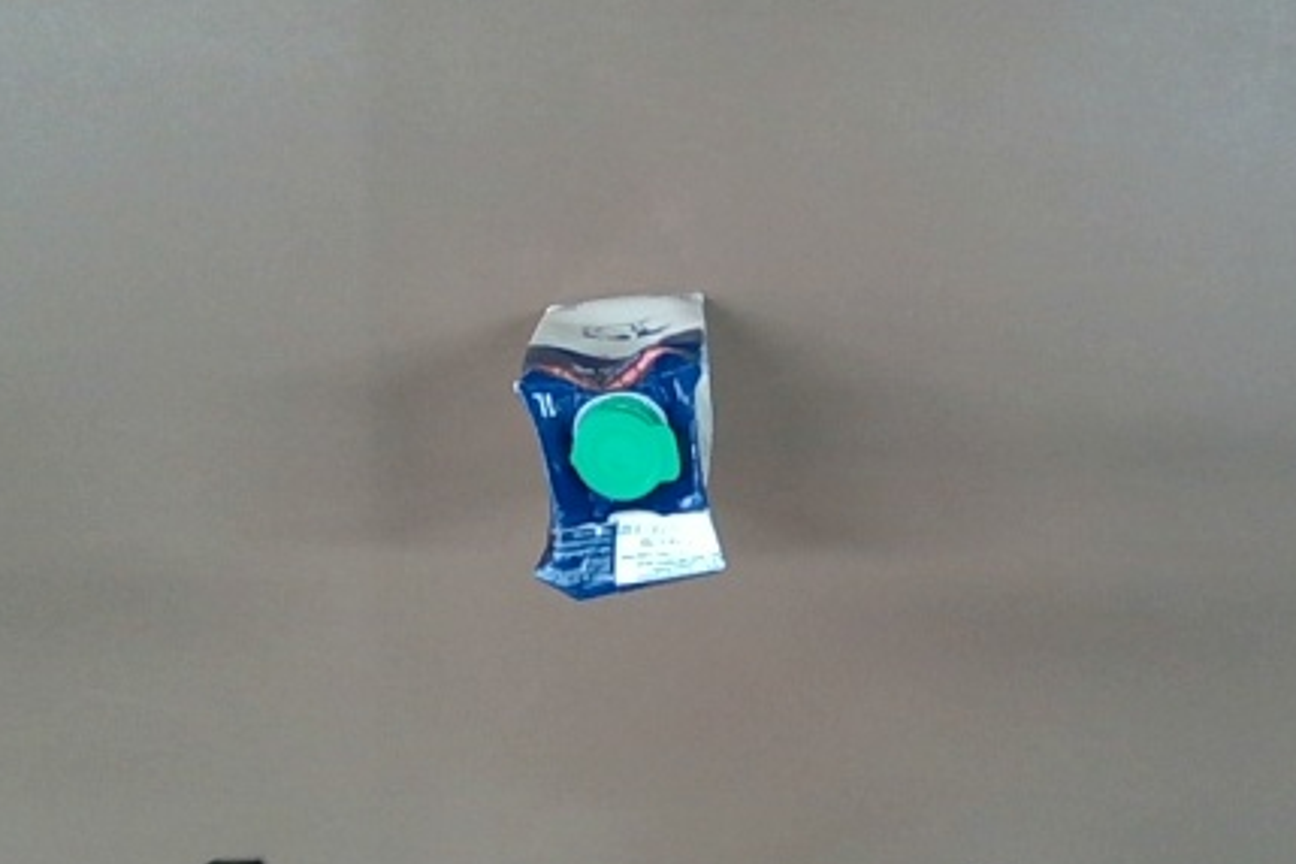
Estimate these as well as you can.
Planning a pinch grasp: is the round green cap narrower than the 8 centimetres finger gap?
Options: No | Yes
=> Yes
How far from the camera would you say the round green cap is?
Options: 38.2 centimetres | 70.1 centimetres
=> 38.2 centimetres
